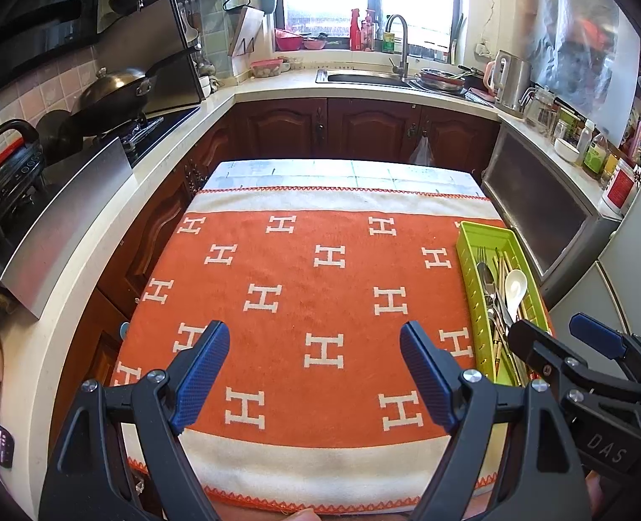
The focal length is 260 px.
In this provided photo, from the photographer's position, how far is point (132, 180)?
15.36 inches

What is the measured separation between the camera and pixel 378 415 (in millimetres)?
244

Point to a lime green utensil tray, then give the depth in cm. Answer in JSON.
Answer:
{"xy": [482, 234], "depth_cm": 38.8}

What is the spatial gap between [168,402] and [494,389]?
4.14 inches

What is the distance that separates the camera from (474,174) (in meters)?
1.018

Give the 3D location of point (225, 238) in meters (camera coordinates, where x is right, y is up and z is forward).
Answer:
(-0.161, 0.036, 0.417)

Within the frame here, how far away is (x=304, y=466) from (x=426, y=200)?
0.498 metres

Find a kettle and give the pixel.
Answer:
(510, 82)

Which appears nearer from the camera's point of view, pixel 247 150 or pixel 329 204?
pixel 329 204

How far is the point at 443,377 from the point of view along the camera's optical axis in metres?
0.073

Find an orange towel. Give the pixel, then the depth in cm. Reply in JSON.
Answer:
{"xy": [323, 280], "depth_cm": 36.5}

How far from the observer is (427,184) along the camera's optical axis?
539 millimetres

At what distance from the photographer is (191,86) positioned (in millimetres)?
664

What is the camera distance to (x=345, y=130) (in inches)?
35.63

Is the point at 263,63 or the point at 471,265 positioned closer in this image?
the point at 471,265

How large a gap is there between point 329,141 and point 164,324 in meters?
0.878

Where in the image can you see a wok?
[112, 91]

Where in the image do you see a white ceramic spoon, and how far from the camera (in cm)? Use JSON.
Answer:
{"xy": [515, 284], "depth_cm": 32.3}

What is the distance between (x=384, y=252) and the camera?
1.311 ft

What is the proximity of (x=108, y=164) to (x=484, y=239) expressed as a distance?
27.20 inches

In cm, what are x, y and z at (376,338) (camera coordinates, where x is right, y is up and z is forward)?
(6.9, -9.7, 30.7)

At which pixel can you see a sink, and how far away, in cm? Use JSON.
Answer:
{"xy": [365, 76], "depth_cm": 100.9}

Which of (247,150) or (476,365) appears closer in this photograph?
(476,365)
